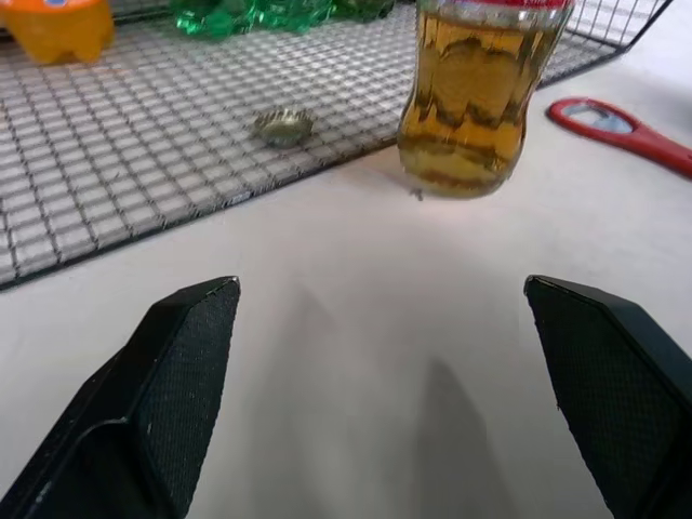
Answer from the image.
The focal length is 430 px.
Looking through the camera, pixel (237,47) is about 29.6 cm away.
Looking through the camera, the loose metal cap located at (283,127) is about 20.2 cm away.
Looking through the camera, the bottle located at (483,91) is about 16.0 cm away.
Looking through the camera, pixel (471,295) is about 13.9 cm away.
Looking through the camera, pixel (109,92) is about 24.0 cm away.
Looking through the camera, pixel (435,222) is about 16.6 cm away.
